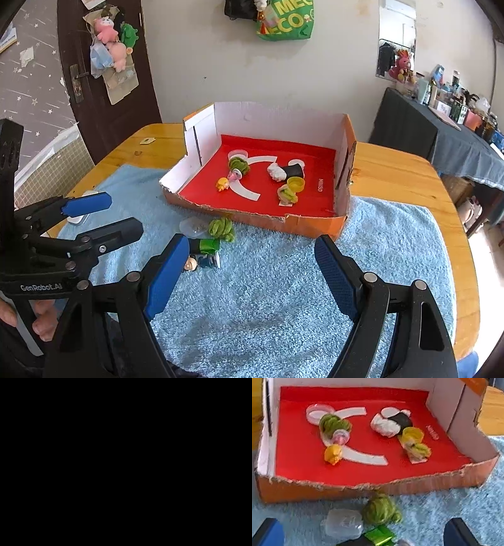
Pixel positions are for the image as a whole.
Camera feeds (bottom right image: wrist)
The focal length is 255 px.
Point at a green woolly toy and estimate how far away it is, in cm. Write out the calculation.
Position in the image: (382, 510)
Edge pixels: (361, 511), (398, 506)
Span in the image = sqrt((398 - 361)^2 + (511 - 506)^2) = 37 px
Actual span ≈ 3.7 cm
Depth = focal length * actual span / span in the image = 255 * 3.7 / 37 = 25.5 cm
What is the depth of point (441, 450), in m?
0.352
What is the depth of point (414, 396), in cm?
43.9
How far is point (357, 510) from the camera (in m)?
0.263
